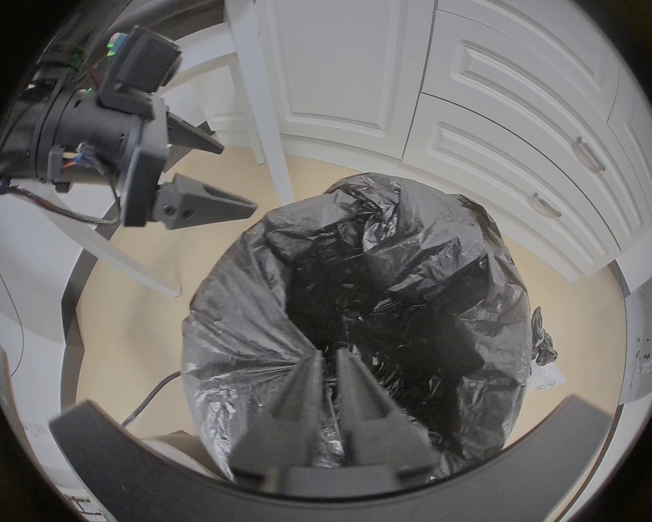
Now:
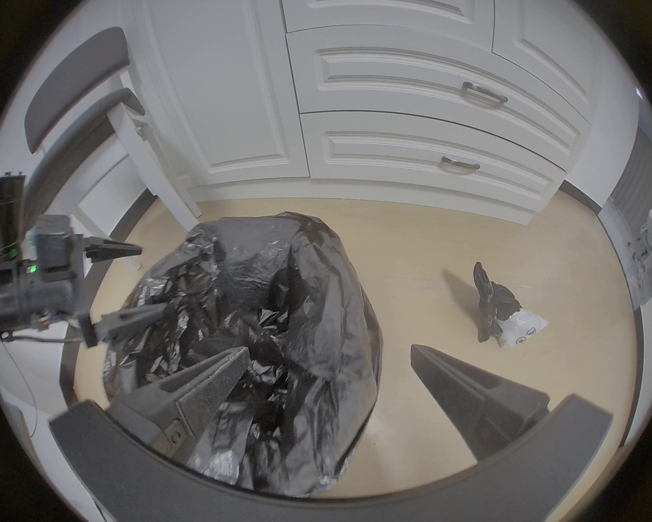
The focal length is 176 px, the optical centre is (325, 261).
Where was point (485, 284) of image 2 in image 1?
[538, 329]
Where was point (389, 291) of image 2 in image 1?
hidden
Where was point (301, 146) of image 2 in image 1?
[406, 126]
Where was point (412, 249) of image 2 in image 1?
hidden
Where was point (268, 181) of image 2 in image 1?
[352, 149]
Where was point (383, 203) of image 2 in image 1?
hidden
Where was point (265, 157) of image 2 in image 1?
[360, 123]
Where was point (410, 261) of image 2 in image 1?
hidden
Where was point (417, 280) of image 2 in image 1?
hidden
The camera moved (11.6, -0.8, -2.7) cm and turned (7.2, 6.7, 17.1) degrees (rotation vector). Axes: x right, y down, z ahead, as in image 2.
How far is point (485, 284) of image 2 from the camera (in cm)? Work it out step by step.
Same point in image 1: (538, 329)
Lens distortion: too large to triangulate
Depth by eye ~ 25.1 cm
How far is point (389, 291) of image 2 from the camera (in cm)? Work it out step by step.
Same point in image 1: hidden, so can't triangulate
Depth by eye ~ 36.7 cm
